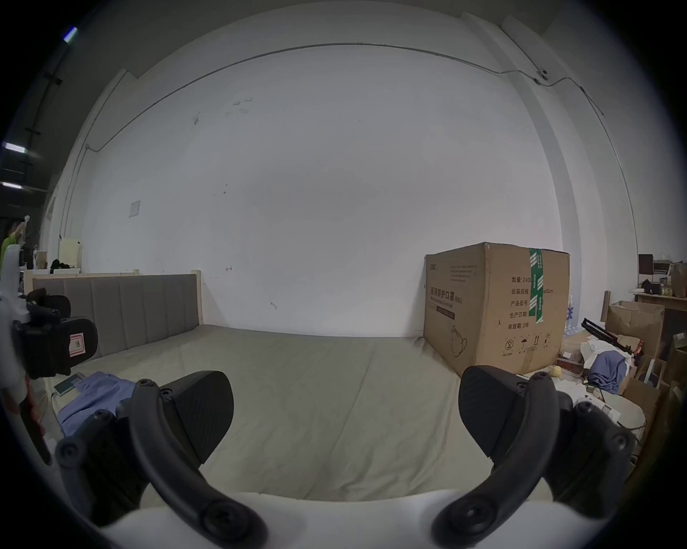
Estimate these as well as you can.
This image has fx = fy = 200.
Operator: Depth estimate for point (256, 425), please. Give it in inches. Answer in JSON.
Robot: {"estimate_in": 15.1}
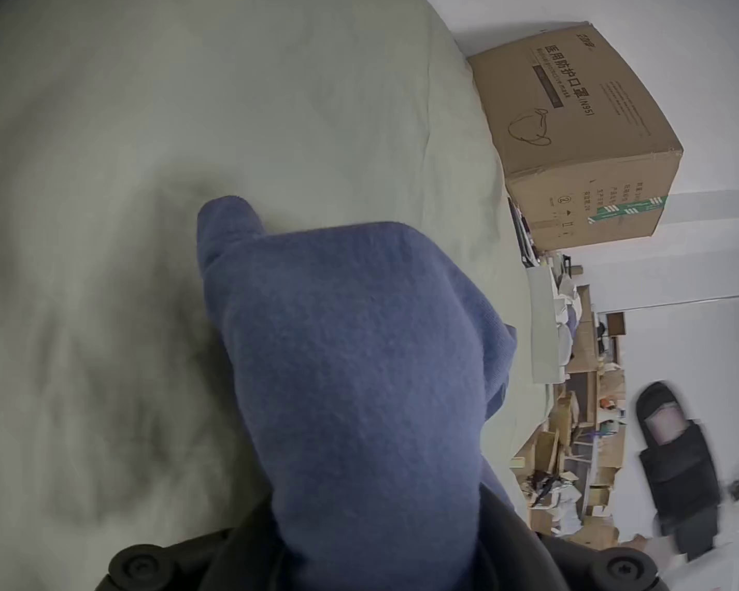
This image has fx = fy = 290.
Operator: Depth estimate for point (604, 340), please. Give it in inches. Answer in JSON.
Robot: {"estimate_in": 79.1}
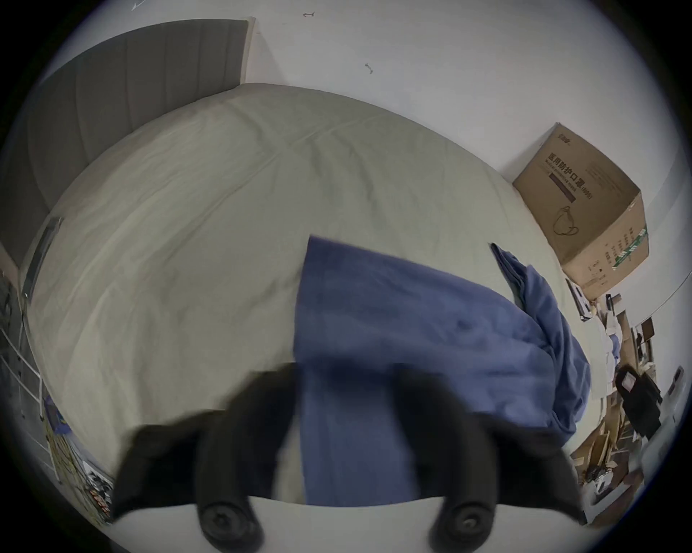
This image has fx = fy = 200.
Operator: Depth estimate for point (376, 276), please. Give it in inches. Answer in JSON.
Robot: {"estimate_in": 7.7}
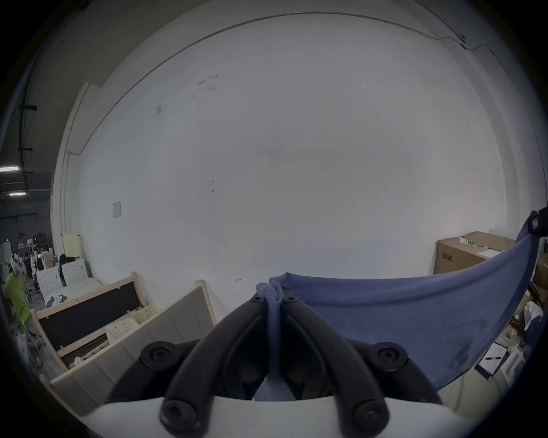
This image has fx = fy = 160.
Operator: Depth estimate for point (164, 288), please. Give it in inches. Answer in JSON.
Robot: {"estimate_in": 42.4}
